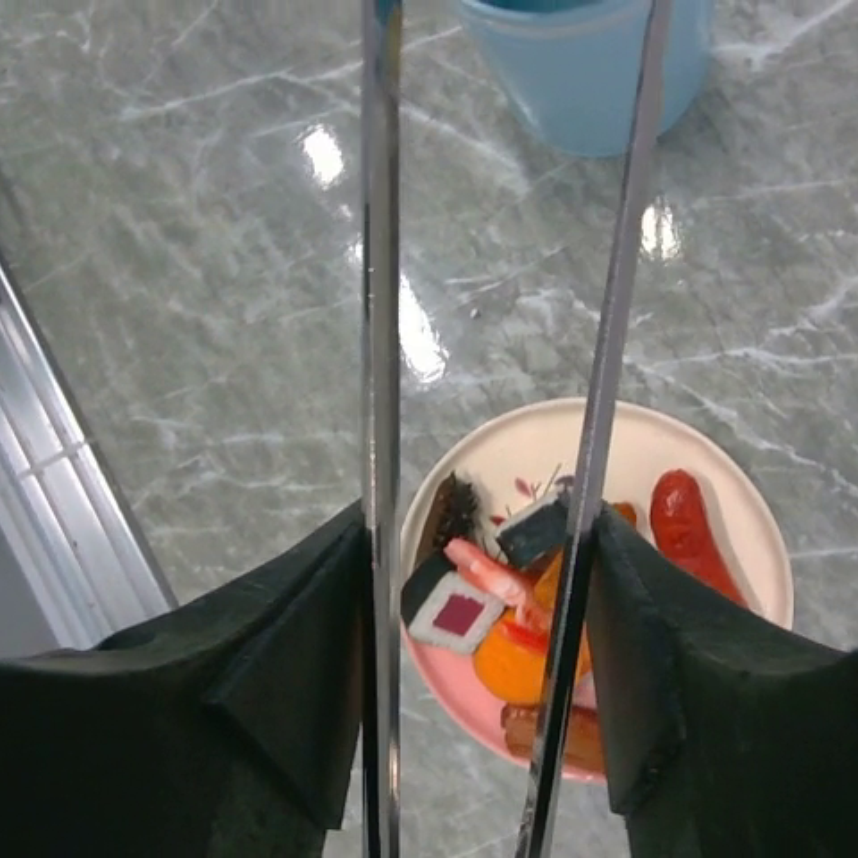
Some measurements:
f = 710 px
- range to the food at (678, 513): 34.1 centimetres
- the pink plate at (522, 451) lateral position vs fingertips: 1.3 centimetres to the right
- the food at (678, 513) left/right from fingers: 8.8 centimetres to the right
